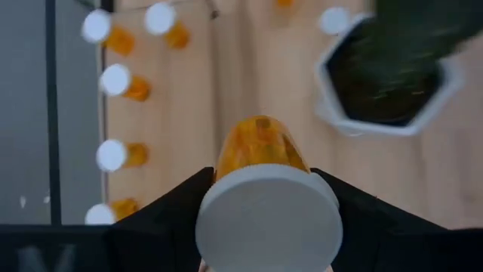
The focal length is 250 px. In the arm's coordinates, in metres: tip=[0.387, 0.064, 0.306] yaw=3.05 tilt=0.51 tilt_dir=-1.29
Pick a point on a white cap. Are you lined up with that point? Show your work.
White cap: pixel (269, 223)
Going straight down, the gripper lands at: (265, 180)
Gap right in the image ≈ 0.005 m
Gap up in the image ≈ -0.011 m
Image right, in the arm's axes = (cos(yaw), sin(yaw)) = (cos(3.05), sin(3.05)) = (-0.996, 0.091)
Image up, in the arm's axes = (-sin(yaw), cos(yaw)) = (-0.091, -0.996)
Move = gap right × image right + gap up × image up = 0.005 × (-0.996, 0.091) + (-0.011) × (-0.091, -0.996) = (-0.004, 0.011) m
New position = tip + move = (0.387, 0.064) + (-0.004, 0.011) = (0.383, 0.075) m
Length of the move = √((-0.004)² + 0.011²) = 0.012 m
Lined up (within 0.02 m)? 0.012 < 0.02, so yes
